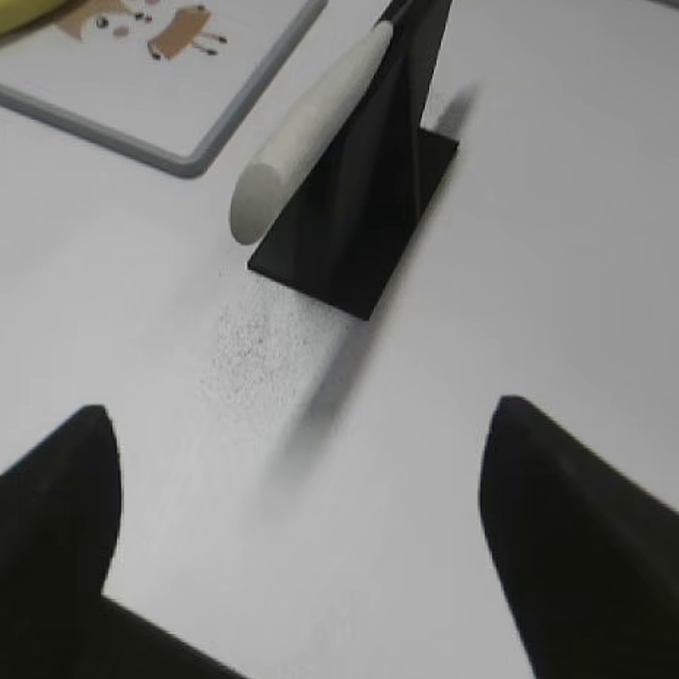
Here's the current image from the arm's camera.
- How far forward until the jaws are level with the handle @ (x=302, y=132)?
- ~6.8 inches.
- Is the gripper pointing at the handle @ (x=302, y=132) tightly enough, meaning within 1.9 inches?
- Yes.
- fingertips to the stand @ (x=348, y=205) under 20 inches?
- Yes.
